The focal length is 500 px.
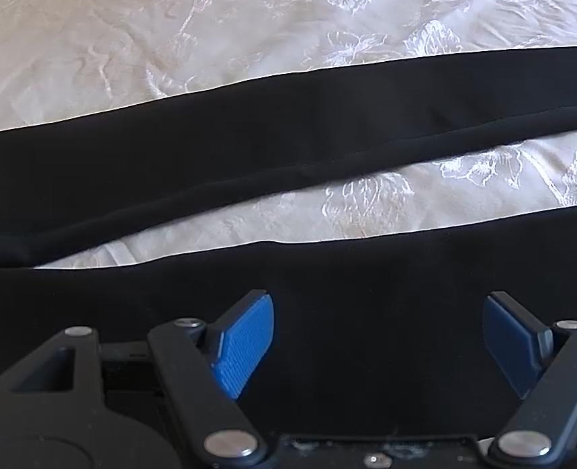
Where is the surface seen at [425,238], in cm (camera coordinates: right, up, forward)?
(6.9, -0.2, 24.8)

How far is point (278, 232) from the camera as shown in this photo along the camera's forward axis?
283 mm

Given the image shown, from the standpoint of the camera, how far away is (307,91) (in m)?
0.360

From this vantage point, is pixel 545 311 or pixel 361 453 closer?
pixel 361 453

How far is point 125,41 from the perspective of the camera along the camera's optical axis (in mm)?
496

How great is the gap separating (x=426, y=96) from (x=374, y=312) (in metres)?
0.173

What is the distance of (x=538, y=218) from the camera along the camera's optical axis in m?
0.234

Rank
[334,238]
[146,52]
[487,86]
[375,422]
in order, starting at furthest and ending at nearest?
[146,52] > [487,86] > [334,238] > [375,422]

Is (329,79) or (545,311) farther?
(329,79)

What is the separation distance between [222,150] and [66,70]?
0.899 ft

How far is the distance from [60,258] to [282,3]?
33.7 centimetres

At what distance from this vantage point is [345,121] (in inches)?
12.96

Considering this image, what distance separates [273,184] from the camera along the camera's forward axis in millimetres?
305

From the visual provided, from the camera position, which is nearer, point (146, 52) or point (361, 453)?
point (361, 453)

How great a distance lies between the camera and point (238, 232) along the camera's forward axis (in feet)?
0.954

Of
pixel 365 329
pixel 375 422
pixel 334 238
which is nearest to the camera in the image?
pixel 375 422

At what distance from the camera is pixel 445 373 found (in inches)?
7.93

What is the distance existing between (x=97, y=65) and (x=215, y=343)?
1.512 feet

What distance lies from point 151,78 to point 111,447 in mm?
428

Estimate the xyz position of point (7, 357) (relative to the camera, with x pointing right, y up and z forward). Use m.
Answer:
(-0.168, -0.075, 0.258)

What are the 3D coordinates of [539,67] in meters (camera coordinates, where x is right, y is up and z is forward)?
(0.181, 0.121, 0.320)

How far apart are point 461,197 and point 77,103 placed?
36.3 cm

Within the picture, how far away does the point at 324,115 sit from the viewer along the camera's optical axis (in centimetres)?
33.8
